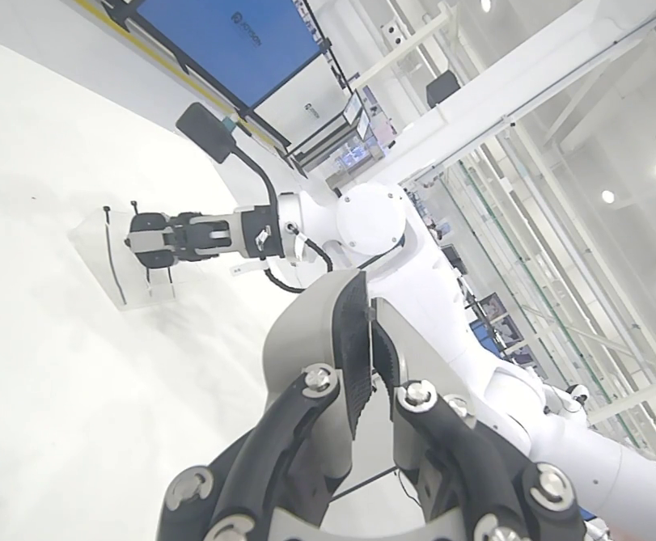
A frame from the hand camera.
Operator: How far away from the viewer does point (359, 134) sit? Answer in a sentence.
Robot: The depth of point (359, 134) is 2.88 m.
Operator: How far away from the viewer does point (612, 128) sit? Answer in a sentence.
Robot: The depth of point (612, 128) is 3.21 m.
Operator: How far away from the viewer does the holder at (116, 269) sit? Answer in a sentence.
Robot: The depth of the holder at (116, 269) is 0.39 m.
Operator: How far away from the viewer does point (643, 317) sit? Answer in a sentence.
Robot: The depth of point (643, 317) is 3.67 m.
